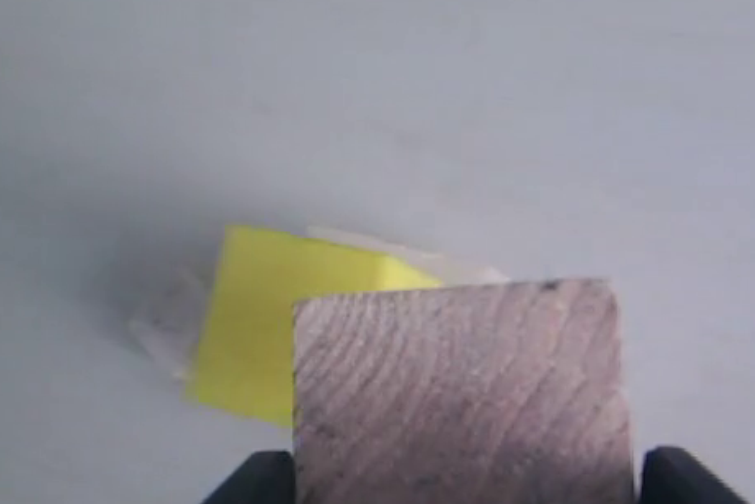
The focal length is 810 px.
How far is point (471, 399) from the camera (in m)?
0.111
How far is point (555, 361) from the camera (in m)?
0.110
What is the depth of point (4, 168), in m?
0.497
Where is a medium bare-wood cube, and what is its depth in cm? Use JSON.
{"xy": [466, 498], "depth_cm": 10.0}
